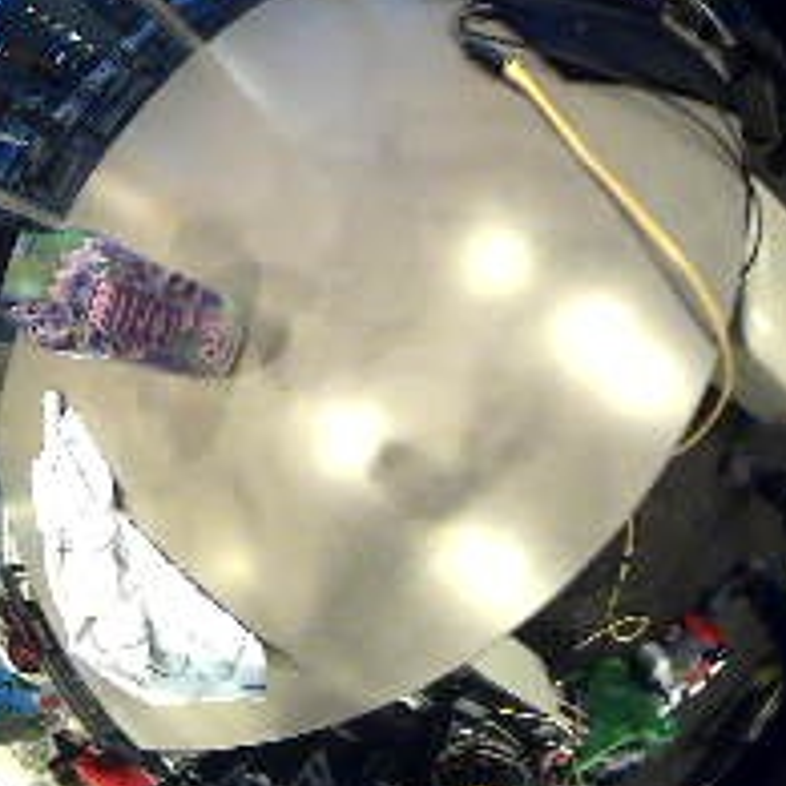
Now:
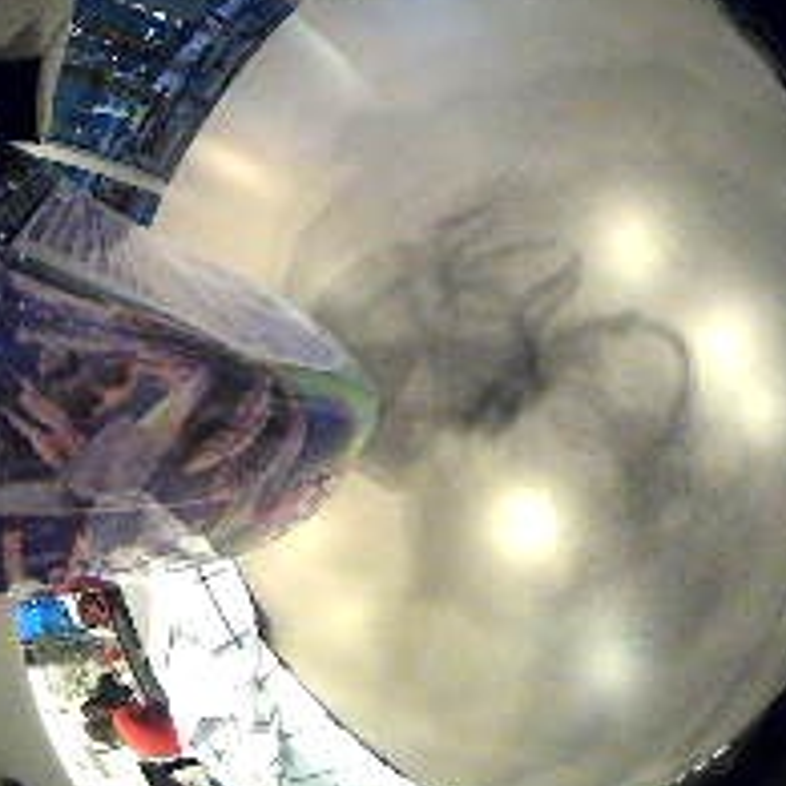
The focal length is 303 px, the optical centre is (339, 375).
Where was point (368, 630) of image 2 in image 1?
[166, 450]
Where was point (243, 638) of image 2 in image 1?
[105, 504]
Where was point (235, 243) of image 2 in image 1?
hidden
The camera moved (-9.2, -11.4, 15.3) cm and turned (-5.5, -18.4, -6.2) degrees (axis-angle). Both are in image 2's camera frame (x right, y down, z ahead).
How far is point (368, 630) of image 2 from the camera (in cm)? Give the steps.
In image 1: (166, 450)
Lens distortion: too large to triangulate
Depth by eye ≈ 13.7 cm
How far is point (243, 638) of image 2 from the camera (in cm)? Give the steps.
In image 1: (105, 504)
Lens distortion: too large to triangulate
Depth by eye ≈ 17.6 cm
